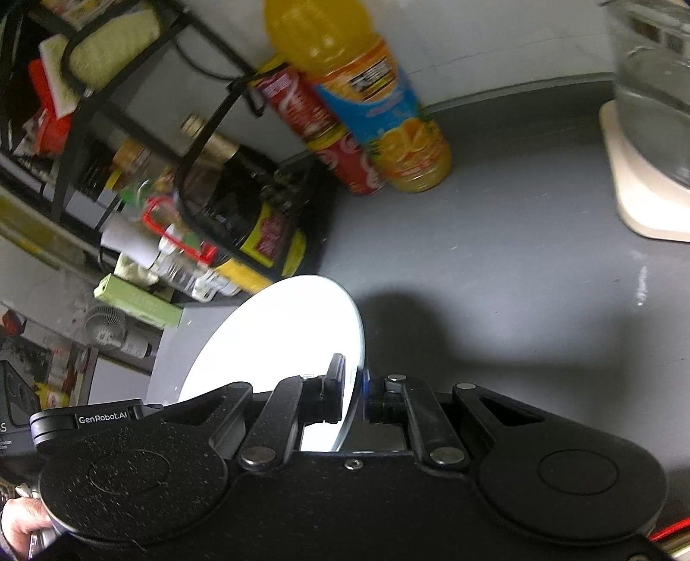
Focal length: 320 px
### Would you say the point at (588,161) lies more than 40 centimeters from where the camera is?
no

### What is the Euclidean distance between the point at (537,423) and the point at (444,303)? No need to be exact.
~22 centimeters

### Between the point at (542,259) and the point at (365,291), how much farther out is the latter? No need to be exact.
~9 centimeters

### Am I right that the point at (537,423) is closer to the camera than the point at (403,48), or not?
yes

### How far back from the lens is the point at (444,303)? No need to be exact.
~27 centimeters

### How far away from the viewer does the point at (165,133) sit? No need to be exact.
~41 centimeters

